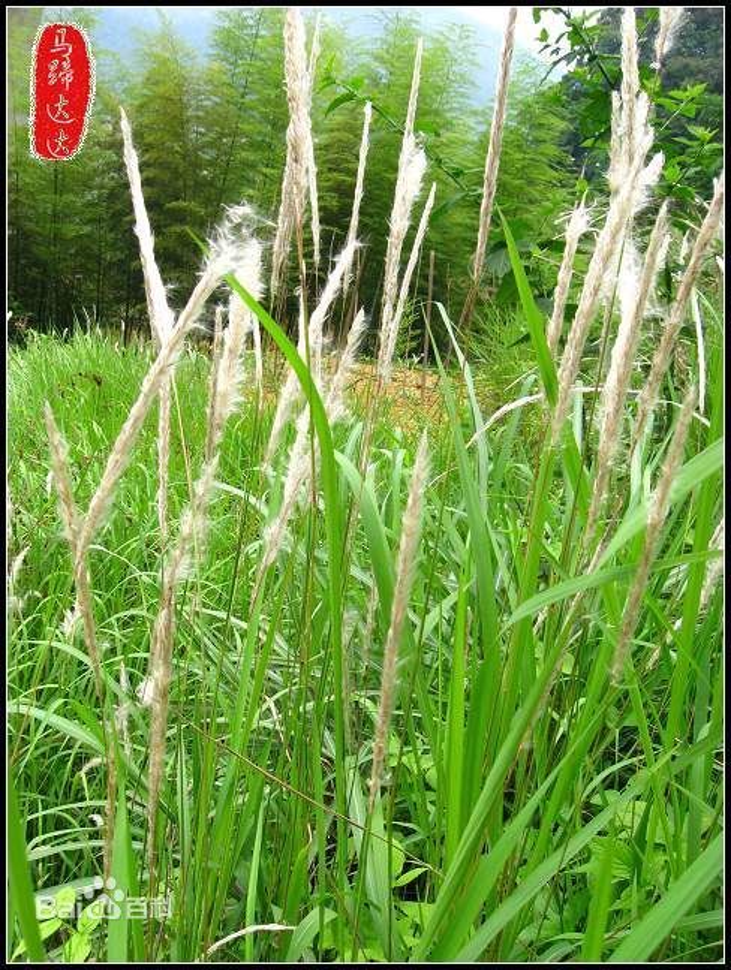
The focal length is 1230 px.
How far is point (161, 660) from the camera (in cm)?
49.5
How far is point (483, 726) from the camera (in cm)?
59.9
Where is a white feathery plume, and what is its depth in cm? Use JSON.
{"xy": [153, 309], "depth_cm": 56.6}
